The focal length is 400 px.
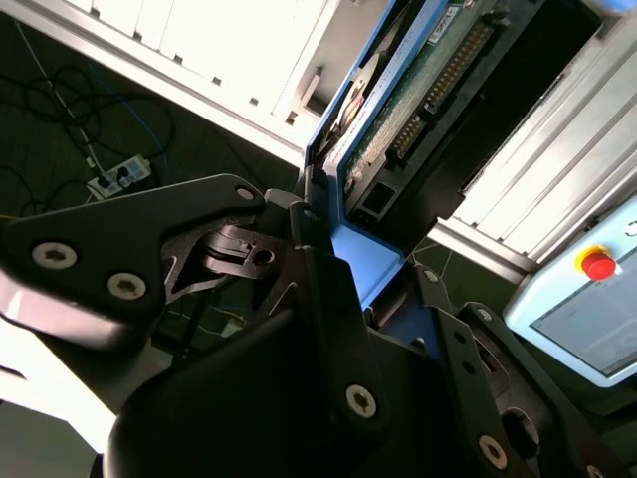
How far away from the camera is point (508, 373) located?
10.6 cm

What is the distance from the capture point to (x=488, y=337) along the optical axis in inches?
4.50

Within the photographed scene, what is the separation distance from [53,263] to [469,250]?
18.37 inches

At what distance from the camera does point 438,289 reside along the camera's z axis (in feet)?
0.405

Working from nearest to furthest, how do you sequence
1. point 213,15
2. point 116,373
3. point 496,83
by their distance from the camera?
1. point 116,373
2. point 496,83
3. point 213,15

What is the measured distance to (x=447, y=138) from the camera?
10.8 centimetres

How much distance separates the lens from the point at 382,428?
63 mm

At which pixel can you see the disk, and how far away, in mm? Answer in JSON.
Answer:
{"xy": [418, 111], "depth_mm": 112}

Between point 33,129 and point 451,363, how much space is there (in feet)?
5.112

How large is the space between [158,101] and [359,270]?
1.274 metres

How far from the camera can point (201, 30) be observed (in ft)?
1.175

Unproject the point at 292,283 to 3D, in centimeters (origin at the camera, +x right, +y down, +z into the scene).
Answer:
(-0.6, 1.1, 9.4)

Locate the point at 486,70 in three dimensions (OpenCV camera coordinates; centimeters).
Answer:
(4.3, -4.3, 10.0)

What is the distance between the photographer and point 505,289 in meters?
1.578

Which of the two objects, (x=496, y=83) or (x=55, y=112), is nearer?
(x=496, y=83)

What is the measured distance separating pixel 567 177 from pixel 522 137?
74 mm

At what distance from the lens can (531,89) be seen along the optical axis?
3.91 inches

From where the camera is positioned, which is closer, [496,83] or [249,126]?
[496,83]
